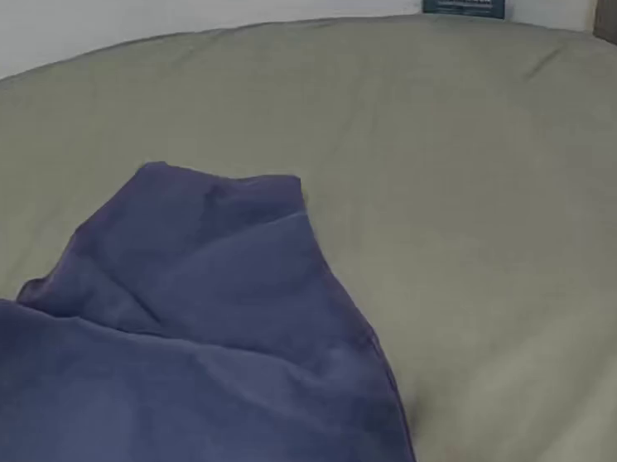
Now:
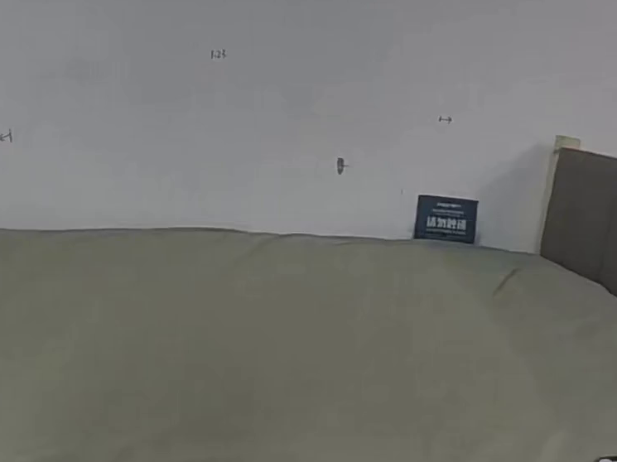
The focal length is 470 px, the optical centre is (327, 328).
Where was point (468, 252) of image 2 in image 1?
[495, 30]
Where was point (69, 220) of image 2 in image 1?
[2, 71]
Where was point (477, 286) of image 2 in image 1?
[501, 69]
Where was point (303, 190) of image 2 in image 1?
out of view
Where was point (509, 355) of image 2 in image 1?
[546, 176]
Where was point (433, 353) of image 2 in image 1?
[410, 173]
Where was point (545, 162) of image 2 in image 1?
out of view
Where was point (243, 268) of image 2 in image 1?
[167, 78]
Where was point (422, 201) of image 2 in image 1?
out of view
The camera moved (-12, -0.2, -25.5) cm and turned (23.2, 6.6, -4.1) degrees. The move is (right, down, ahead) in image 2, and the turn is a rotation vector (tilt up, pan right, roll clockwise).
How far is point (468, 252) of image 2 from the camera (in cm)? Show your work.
Same point in image 1: (495, 30)
Lens distortion: too large to triangulate
Estimated depth ≈ 114.8 cm
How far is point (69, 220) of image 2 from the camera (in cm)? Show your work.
Same point in image 1: (2, 71)
Lens distortion: too large to triangulate
Estimated depth ≈ 120.7 cm
